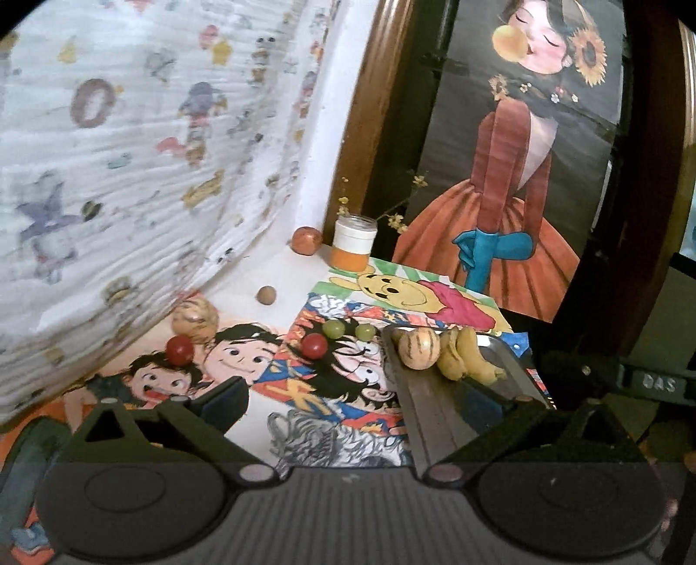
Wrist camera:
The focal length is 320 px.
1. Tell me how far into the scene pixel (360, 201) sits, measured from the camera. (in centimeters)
About 68.6 cm.
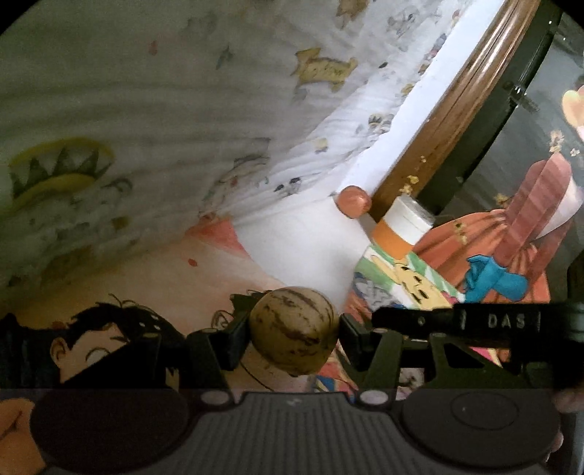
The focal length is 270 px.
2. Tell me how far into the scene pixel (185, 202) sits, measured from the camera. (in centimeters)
About 12.7 cm.
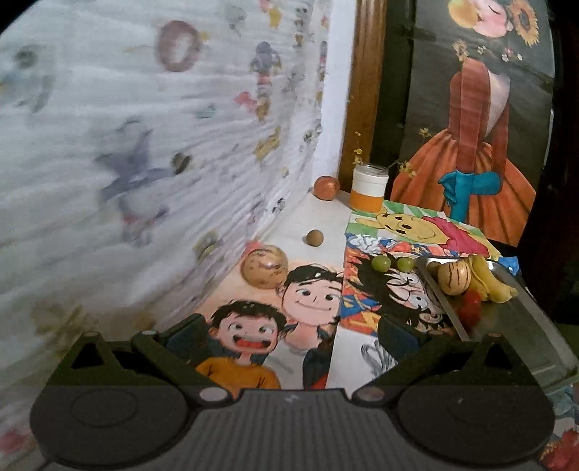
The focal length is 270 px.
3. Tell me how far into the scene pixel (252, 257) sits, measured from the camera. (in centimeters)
About 29.7 cm.
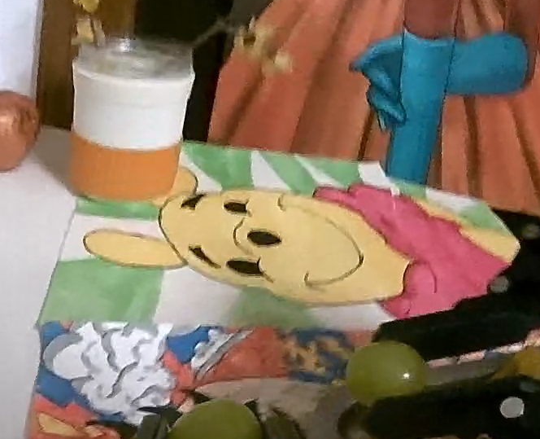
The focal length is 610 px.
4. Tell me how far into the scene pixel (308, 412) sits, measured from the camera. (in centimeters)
About 26.2 cm.
